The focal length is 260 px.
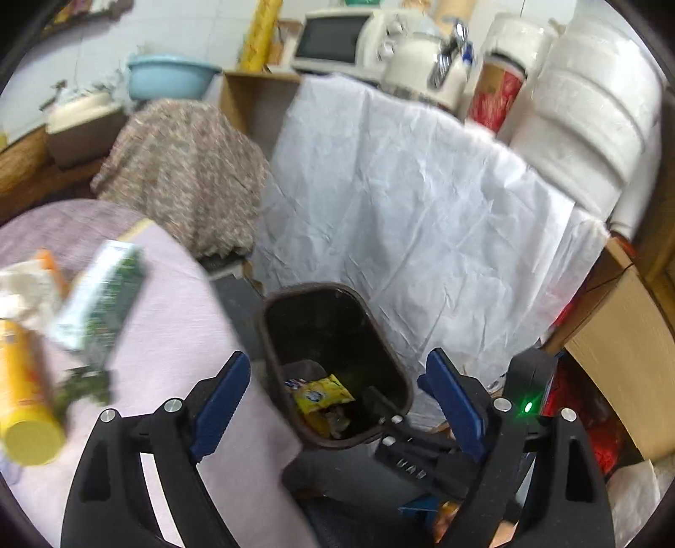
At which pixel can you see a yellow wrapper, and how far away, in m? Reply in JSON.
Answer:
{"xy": [323, 394], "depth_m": 0.570}

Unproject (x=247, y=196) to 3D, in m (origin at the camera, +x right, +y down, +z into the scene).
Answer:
(-0.320, -0.303, 0.834)

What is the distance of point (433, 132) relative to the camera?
366 millimetres

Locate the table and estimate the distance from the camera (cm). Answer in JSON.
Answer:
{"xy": [177, 337], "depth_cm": 19.5}

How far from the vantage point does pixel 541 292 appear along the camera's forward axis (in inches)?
11.71

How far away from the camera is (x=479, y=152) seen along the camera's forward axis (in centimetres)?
32.5

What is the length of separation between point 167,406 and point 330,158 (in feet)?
1.786

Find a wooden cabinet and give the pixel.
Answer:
(625, 346)

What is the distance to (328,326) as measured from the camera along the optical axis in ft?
1.938

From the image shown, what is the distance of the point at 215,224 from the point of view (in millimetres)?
815

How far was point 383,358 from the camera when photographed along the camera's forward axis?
0.456 m

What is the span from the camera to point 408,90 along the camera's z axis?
37.3 cm

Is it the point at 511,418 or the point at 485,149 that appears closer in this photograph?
the point at 511,418

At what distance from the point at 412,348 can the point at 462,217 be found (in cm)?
25.0

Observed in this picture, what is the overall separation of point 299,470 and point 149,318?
749 mm

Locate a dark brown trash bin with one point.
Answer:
[270, 337]

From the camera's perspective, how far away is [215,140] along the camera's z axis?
62.9cm

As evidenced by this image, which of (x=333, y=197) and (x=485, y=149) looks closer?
(x=485, y=149)

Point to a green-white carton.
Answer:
[101, 306]

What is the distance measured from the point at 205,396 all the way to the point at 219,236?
899 mm

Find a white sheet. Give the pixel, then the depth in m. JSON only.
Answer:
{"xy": [422, 219], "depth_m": 0.409}

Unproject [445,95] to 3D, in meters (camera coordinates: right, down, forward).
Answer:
(0.201, -0.351, 0.359)

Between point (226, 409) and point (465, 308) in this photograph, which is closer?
point (226, 409)
